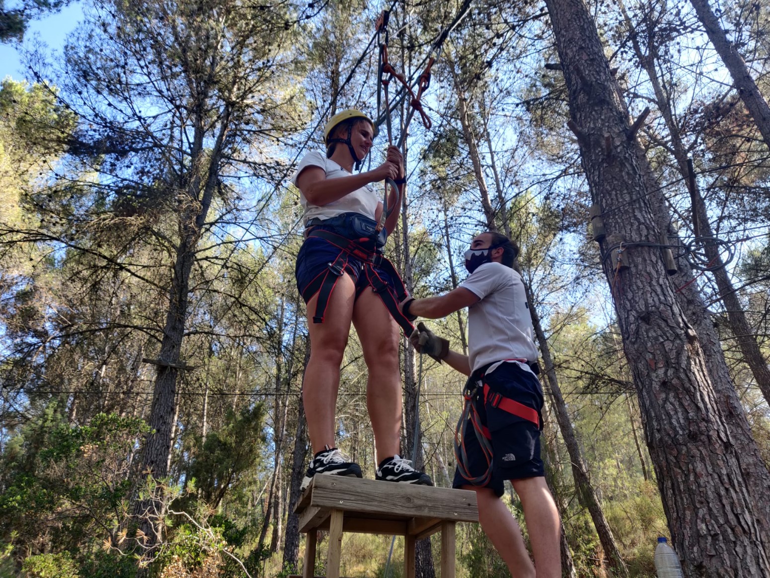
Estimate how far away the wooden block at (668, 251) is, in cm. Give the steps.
Edges: (661, 233), (674, 274)
Actual size ≈ 28.7 cm
Size in pixels = √((674 − 661)² + (274 − 233)²) = 43 px
Focal length ≈ 460 px
Depth = focal length × actual size / size in pixels = 460 × 28.7 / 43 = 307.0 cm
